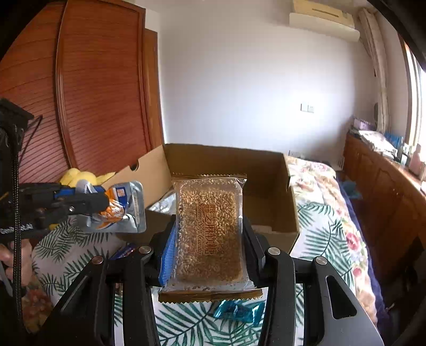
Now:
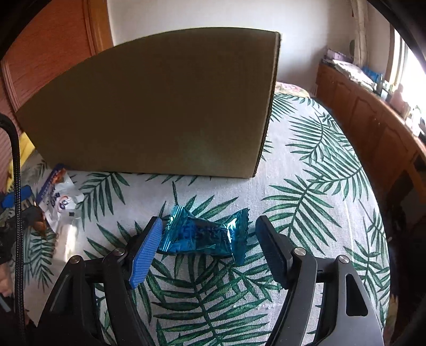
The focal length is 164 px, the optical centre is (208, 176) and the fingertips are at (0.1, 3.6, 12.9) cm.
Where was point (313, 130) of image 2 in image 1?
[322, 241]
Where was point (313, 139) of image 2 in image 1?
[319, 250]
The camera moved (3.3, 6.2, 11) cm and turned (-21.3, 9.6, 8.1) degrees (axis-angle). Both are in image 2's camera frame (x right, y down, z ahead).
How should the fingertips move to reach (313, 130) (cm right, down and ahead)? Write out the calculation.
Same point in image 1: (322, 241)
Lens distortion: too large to triangulate
Depth ≈ 19.8 cm
Right of the camera ≈ 15.3 cm
Down from the camera ≈ -6.8 cm
Offset = (right, down, depth) - fingertips = (15.3, -6.8, 19.8) - (0.1, 3.6, 12.9) = (15.2, -10.4, 6.9) cm
Between the fingers? no
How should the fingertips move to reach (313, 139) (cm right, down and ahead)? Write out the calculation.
Same point in image 1: (319, 250)
Lens distortion: too large to triangulate
Depth ≈ 18.3 cm
Right of the camera ≈ 14.0 cm
Down from the camera ≈ -5.0 cm
Offset = (right, down, depth) - fingertips = (14.0, -5.0, 18.3) - (0.1, 3.6, 12.9) = (13.9, -8.6, 5.4) cm
Between the fingers? no
